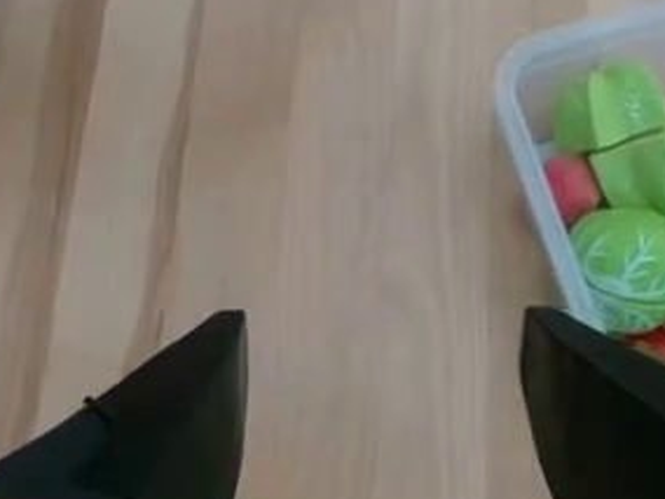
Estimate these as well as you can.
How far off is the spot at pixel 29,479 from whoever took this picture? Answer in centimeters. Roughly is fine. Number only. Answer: 6
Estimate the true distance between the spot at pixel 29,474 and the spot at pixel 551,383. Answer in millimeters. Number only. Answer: 61
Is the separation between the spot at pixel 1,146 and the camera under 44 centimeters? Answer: Yes
